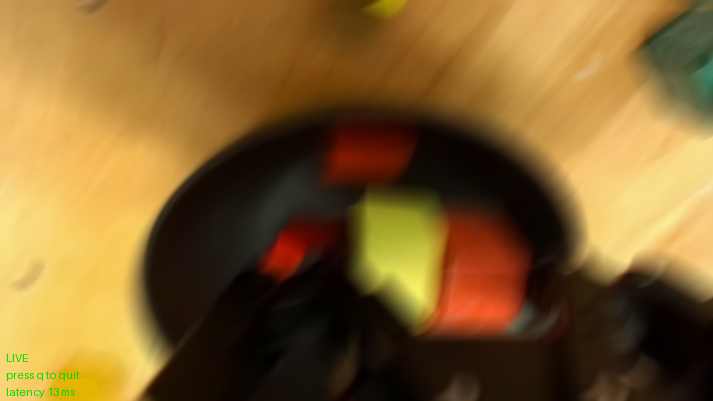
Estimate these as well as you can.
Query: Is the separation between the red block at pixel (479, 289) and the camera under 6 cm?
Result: no
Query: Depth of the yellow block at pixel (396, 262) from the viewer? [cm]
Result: 14.3 cm
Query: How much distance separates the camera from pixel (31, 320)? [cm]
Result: 24.1 cm
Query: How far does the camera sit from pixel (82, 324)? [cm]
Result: 24.5 cm
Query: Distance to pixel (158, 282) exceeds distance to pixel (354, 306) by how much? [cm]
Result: 7.5 cm
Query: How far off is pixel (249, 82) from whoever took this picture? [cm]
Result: 17.8 cm
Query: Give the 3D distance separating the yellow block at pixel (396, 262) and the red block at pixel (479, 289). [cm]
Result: 3.0 cm
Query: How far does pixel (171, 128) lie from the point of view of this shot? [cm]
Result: 18.6 cm
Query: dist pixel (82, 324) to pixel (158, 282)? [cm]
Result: 12.0 cm
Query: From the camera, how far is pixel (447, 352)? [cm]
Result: 7.7 cm
